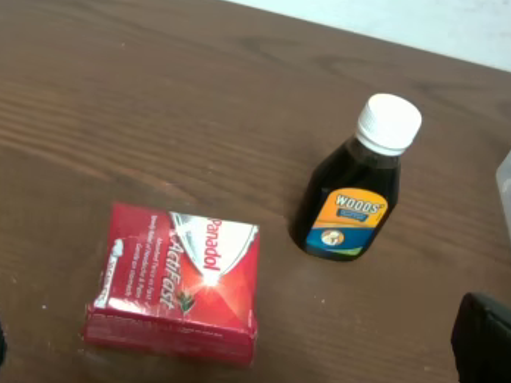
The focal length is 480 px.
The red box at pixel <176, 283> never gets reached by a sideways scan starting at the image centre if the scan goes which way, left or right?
right
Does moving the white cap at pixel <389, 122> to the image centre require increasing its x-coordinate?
no
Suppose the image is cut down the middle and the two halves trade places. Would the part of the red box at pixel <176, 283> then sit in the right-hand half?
yes
